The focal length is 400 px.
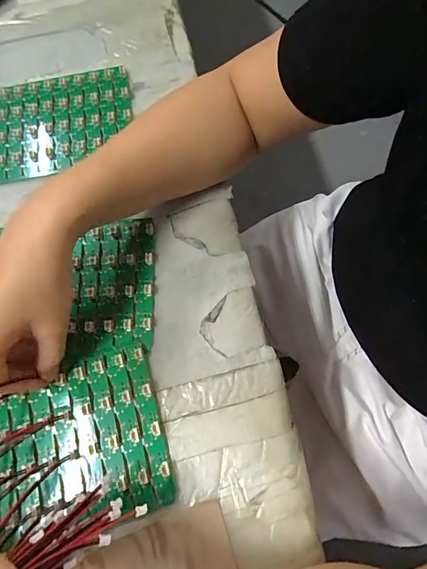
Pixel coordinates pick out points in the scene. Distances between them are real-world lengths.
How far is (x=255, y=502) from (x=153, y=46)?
471mm

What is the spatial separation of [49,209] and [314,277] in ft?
1.253

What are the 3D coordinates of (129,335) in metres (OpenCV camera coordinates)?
(-0.072, 0.043, 0.343)

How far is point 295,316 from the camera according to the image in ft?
1.808

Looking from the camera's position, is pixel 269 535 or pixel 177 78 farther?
pixel 177 78

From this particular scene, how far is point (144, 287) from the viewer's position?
34.9cm

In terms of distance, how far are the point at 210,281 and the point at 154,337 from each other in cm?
7.0

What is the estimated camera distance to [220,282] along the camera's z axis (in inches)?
14.04

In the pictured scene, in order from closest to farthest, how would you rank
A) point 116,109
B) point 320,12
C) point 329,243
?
1. point 320,12
2. point 116,109
3. point 329,243

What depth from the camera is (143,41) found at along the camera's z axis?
0.448 metres

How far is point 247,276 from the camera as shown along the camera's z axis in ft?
1.180

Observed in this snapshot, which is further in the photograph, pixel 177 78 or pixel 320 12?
pixel 177 78

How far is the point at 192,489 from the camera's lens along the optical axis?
0.308 m

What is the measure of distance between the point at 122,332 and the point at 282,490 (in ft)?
0.583

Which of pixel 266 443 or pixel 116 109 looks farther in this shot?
pixel 116 109

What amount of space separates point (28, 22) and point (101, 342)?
40.4 centimetres

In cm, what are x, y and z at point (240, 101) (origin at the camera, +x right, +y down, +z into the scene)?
(2.4, -16.5, 34.9)

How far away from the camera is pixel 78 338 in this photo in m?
0.344

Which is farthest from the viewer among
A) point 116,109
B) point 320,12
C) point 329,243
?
point 329,243

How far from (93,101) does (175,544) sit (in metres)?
0.416

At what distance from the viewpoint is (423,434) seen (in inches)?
17.82

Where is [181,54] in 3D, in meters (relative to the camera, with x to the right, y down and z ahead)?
(-0.036, -0.261, 0.437)

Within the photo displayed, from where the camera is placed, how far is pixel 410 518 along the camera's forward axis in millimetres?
455
